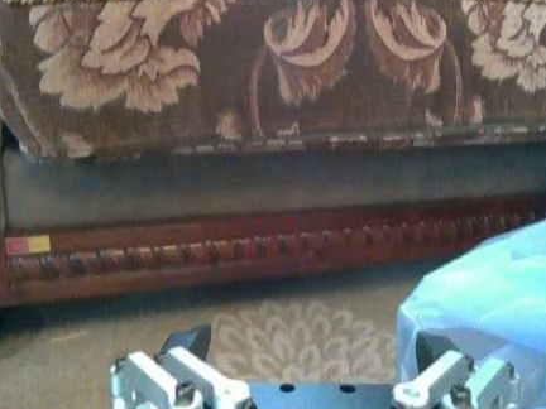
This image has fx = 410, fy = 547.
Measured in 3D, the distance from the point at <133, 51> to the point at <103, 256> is 9.5 inches.
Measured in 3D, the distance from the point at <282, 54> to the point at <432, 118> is 9.8 inches.
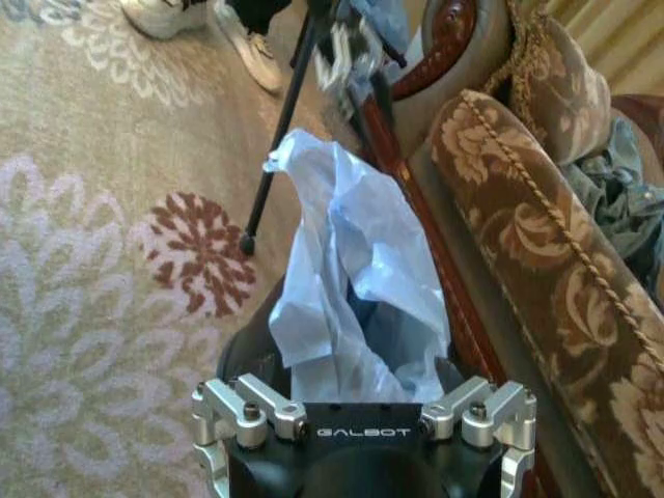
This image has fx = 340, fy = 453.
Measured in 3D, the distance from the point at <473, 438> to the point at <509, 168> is 32.8 inches.
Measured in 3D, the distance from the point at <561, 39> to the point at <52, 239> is 48.2 inches.
